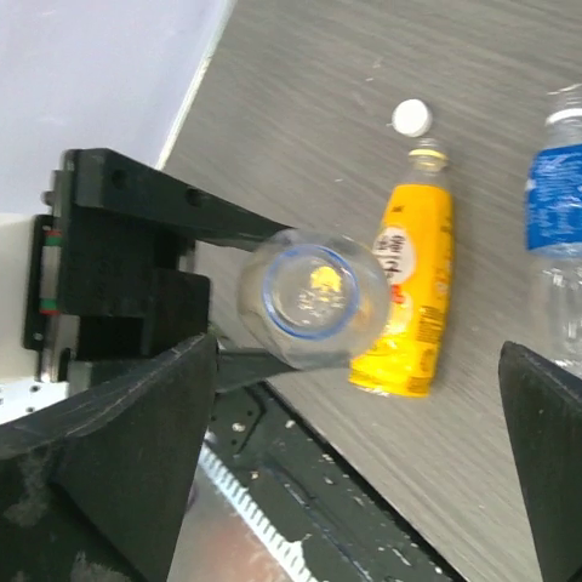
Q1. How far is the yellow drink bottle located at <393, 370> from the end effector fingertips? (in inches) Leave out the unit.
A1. 10

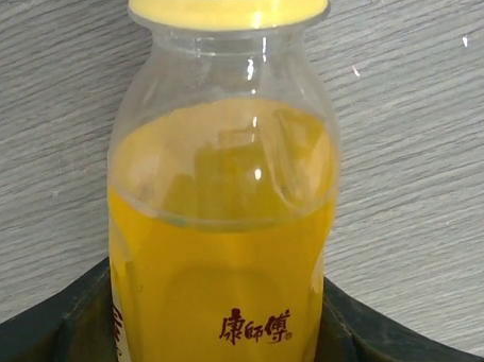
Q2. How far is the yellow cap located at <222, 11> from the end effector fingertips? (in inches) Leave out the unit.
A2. 3

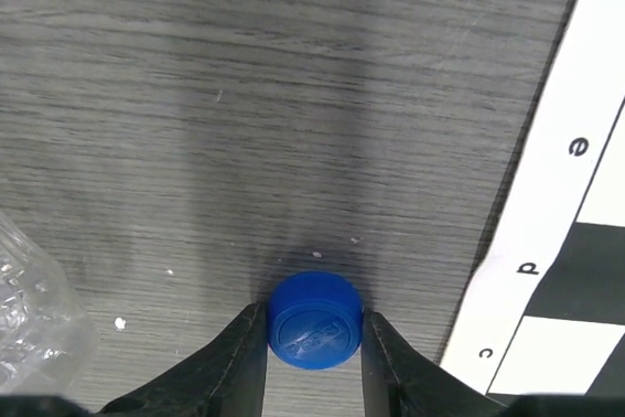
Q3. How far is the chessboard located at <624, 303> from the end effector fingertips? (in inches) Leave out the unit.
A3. 4

